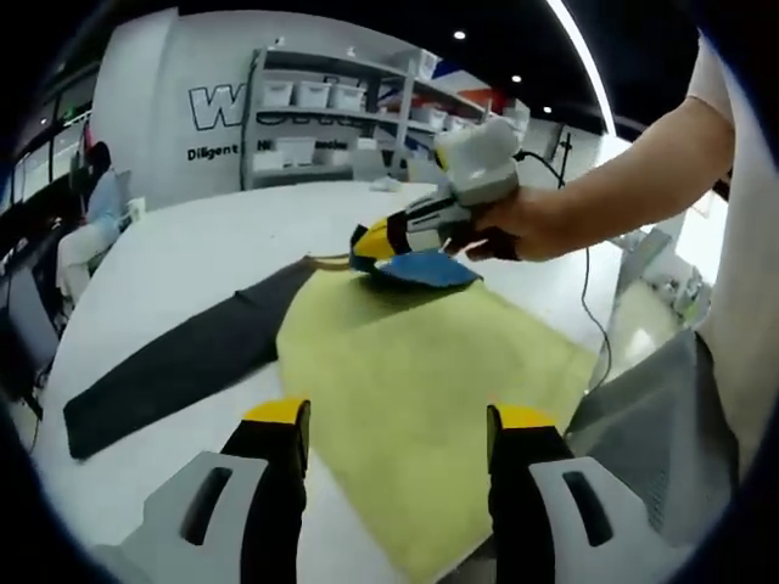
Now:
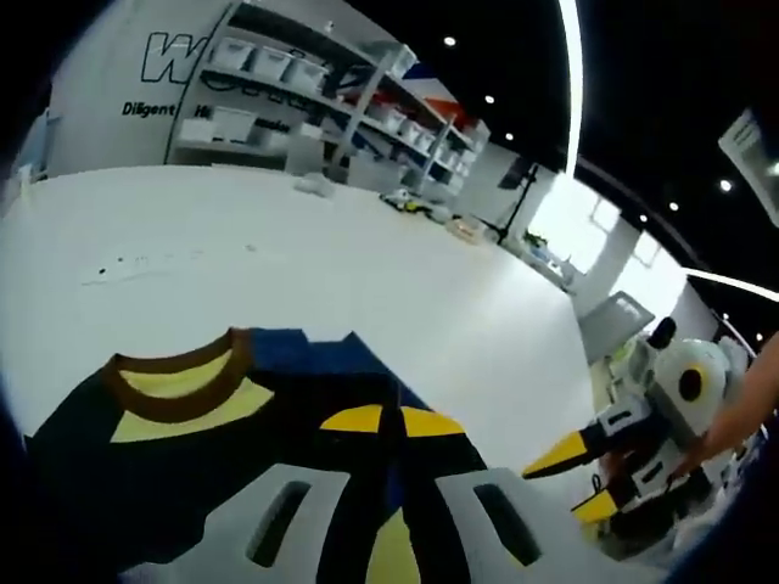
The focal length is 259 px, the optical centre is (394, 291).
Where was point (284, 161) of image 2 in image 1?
[351, 172]
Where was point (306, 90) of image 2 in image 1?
[351, 110]
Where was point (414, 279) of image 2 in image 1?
hidden
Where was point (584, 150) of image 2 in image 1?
[621, 109]
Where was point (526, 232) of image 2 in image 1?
hidden
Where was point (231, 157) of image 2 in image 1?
[304, 177]
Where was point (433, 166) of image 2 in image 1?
hidden
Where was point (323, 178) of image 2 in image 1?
[390, 179]
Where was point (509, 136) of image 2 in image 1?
[547, 110]
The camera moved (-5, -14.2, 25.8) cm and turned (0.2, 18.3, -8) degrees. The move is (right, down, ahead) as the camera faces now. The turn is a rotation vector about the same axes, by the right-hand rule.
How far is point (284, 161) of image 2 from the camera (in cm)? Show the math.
Match in image 1: (351, 172)
Lens distortion: too large to triangulate
Depth ≈ 176.0 cm
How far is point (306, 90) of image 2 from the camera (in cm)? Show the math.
Match in image 1: (351, 110)
Lens distortion: too large to triangulate
Depth ≈ 147.6 cm
